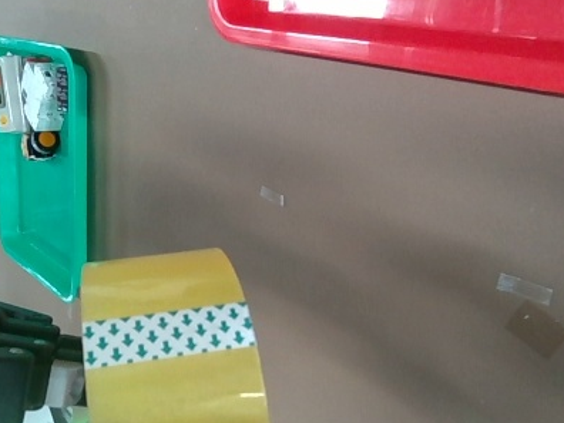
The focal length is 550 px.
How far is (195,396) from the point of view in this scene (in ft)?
0.544

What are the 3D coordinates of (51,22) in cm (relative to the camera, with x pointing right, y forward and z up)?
(-29.5, 69.9, 24.3)

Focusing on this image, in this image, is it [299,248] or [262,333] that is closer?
[299,248]

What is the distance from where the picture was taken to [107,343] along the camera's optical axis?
0.169 metres

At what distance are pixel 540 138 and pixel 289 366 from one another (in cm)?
27.5

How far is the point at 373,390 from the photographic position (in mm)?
426

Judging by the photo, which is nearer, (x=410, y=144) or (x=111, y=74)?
(x=410, y=144)

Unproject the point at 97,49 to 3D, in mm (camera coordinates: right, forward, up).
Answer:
(-213, 633, 187)

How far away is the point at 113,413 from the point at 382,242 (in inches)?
10.96

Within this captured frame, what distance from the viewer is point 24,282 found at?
2.936ft

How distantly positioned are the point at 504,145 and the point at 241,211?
0.236 meters

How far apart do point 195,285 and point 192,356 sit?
0.027m

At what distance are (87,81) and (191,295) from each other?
546 millimetres

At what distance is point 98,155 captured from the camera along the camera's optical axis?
66.5 centimetres

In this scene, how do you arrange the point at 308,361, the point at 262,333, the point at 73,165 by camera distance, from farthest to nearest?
the point at 73,165
the point at 262,333
the point at 308,361

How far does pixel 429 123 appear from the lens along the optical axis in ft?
1.215

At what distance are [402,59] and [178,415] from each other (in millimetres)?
269

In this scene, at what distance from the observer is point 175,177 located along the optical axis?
56.5 cm

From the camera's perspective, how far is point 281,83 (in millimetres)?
451

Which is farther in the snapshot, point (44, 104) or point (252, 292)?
point (44, 104)

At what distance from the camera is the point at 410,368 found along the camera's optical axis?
0.401 metres

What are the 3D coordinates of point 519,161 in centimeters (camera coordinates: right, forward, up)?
(13.6, 33.6, 2.8)

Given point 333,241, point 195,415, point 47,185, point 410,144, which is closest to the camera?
point 195,415
